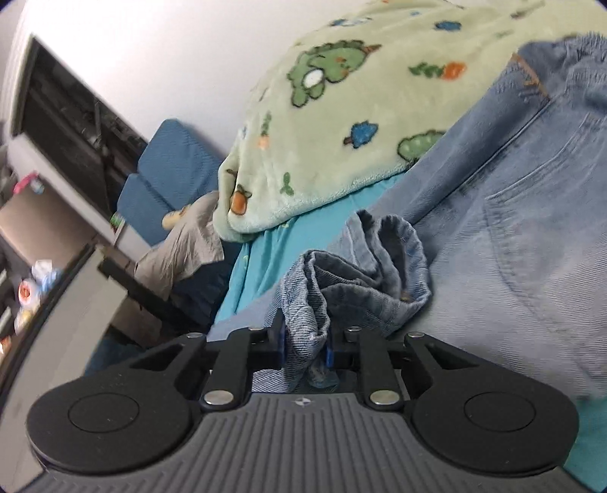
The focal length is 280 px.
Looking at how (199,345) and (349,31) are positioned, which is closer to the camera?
(199,345)

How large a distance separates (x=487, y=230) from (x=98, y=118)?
172.3 cm

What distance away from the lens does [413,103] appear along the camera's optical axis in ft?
1.03

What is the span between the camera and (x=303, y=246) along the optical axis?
42.1cm

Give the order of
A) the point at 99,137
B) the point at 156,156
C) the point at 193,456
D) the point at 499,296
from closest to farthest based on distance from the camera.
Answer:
1. the point at 193,456
2. the point at 499,296
3. the point at 156,156
4. the point at 99,137

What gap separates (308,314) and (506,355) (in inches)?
3.50

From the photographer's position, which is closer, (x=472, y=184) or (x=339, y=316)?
(x=339, y=316)

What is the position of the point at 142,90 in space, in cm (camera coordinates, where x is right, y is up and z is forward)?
(-71.5, 68.7, 94.9)

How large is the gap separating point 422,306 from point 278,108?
0.48 meters

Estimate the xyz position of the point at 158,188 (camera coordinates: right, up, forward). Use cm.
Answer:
(-66.7, 27.0, 115.1)

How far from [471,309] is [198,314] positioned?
1.09 meters

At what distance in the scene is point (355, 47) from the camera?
406 millimetres

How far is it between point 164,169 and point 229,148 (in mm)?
307

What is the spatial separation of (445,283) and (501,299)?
3.7 cm

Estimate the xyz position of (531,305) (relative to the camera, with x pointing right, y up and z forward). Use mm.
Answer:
(105, -27, 98)

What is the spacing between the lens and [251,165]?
54.0 cm

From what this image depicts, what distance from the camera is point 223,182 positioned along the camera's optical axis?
611 mm

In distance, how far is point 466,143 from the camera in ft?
0.64

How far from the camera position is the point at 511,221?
136 millimetres

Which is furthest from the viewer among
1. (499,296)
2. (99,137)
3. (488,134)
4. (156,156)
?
(99,137)

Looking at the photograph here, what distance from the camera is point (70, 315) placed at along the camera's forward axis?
51.0 cm

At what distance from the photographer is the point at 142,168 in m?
1.11

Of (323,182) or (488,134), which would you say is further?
(323,182)
